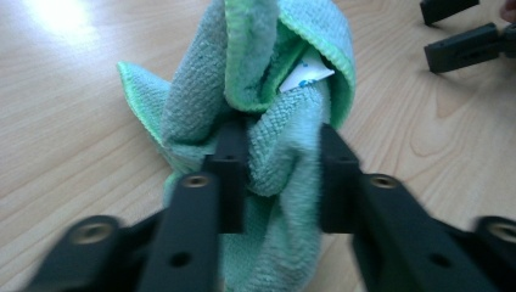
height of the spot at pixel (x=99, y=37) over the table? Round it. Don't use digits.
Zero centimetres
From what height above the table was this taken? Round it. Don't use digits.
Twelve centimetres
